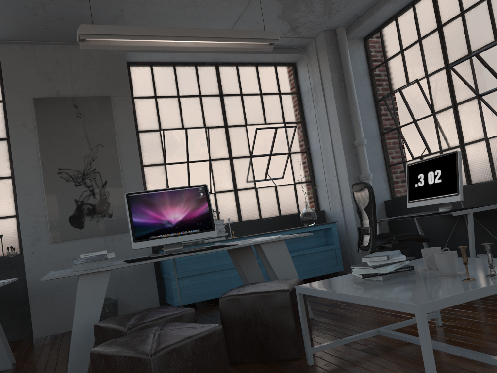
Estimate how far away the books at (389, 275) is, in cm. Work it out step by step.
Edge pixels: (366, 280), (414, 269)
True span ~ 26.9 cm
Apparent span = sqrt((414 - 366)**2 + (280 - 269)**2) = 49 px
Focal length ~ 430 px
Depth = focal length * true span / apparent span = 430 * 26.9 / 49 = 236.1 cm
